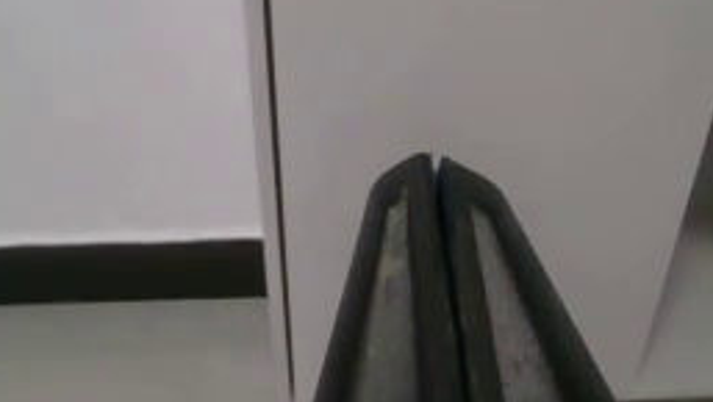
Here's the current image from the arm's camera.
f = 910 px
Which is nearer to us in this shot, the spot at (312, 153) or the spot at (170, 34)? The spot at (312, 153).
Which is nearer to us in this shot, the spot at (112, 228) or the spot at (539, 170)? The spot at (539, 170).
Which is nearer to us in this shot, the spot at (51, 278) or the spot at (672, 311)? The spot at (672, 311).
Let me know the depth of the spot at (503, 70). ~48.5 cm.
